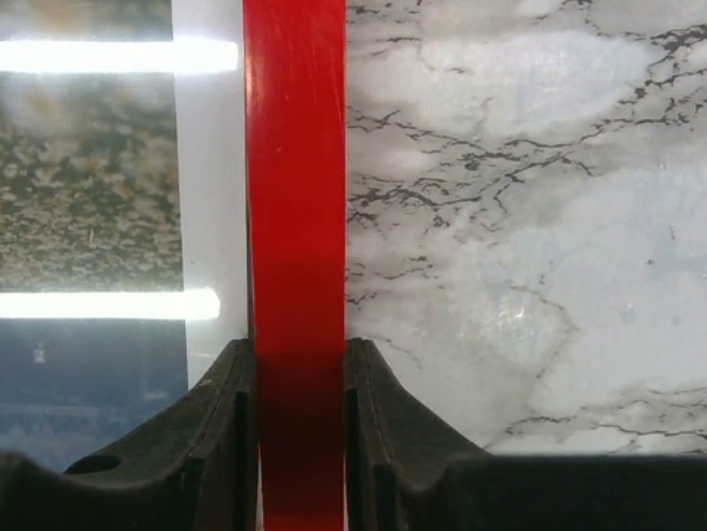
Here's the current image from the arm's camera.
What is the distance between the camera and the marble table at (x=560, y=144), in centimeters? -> Around 14.9 centimeters.
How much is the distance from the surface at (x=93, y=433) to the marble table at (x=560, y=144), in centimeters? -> Around 14.8 centimeters.
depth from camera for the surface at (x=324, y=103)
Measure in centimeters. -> Around 11.1 centimeters.
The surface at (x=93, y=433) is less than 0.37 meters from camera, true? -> Yes.
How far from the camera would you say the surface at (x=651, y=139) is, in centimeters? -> Around 15.0 centimeters.
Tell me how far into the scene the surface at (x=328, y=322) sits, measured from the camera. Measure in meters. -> Around 0.120 meters.
